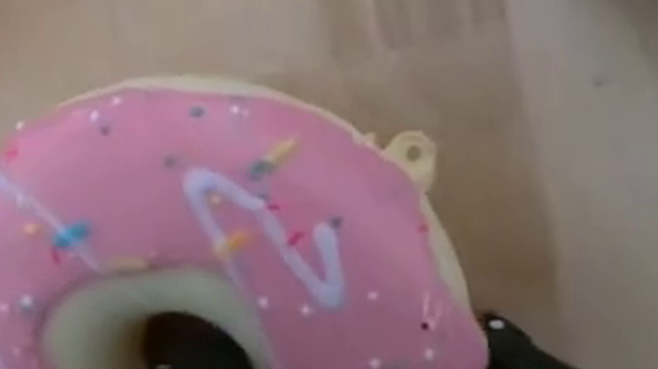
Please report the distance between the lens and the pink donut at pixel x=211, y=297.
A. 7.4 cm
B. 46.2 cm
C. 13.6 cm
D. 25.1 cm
A. 7.4 cm

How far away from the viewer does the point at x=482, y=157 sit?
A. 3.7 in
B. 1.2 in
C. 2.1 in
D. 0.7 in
A. 3.7 in

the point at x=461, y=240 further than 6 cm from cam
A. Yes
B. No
A. Yes

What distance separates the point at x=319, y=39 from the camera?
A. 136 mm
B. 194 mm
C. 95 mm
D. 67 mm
C. 95 mm

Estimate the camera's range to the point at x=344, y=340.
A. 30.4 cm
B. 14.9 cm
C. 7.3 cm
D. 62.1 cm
C. 7.3 cm

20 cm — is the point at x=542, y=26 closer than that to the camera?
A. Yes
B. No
A. Yes

